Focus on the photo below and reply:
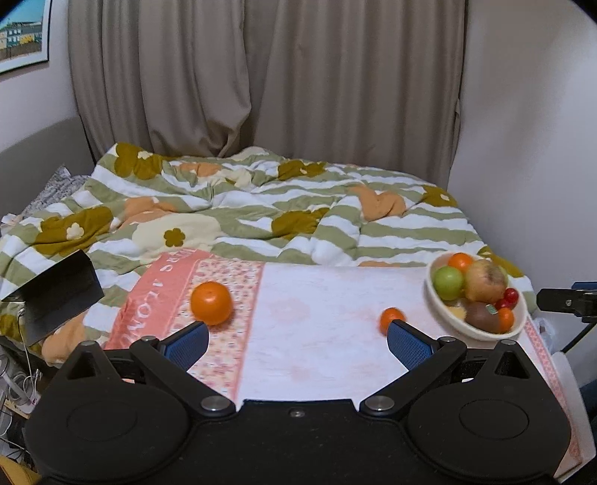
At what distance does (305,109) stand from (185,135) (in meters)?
0.638

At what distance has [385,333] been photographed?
0.348 meters

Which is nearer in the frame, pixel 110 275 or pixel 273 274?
pixel 273 274

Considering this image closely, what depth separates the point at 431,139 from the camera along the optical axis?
4.400 ft

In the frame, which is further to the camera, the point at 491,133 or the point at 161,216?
the point at 491,133

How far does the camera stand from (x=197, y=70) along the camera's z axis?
1039mm

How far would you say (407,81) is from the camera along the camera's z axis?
3.815 feet

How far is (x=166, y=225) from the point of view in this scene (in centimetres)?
78.7

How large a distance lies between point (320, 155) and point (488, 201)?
91.5 cm

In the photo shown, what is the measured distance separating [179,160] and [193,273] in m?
1.058

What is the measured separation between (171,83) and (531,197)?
1649mm

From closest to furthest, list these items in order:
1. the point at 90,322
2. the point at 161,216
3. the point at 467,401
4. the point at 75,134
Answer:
the point at 467,401, the point at 90,322, the point at 161,216, the point at 75,134

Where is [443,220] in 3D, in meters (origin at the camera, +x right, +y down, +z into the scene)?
(0.547, -0.148, 0.949)

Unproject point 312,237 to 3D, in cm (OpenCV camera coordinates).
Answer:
(3.7, -5.9, 75.1)

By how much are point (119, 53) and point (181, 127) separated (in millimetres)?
622

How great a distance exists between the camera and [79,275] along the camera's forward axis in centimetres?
64.8

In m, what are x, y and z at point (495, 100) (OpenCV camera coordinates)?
(0.855, -0.693, 0.833)

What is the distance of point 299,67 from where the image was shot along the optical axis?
3.788ft

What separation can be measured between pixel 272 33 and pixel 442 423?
58.98 inches

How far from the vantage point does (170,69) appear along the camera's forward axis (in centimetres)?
102.7

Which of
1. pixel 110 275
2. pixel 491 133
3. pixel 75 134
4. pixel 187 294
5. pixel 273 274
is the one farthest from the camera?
pixel 75 134

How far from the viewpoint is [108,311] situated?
573 millimetres

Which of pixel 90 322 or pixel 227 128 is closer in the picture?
pixel 90 322
